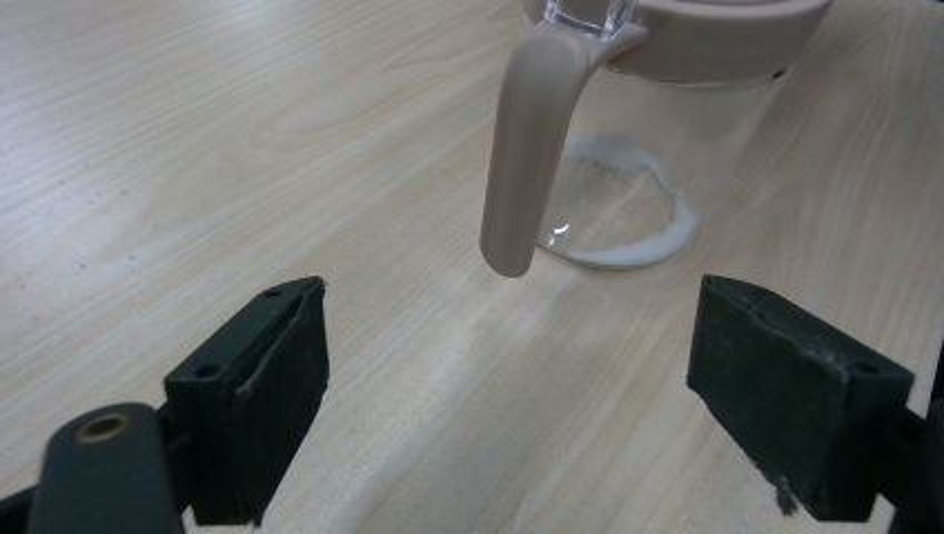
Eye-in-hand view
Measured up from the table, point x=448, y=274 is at 0.0in.
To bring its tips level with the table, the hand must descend 1.8in.
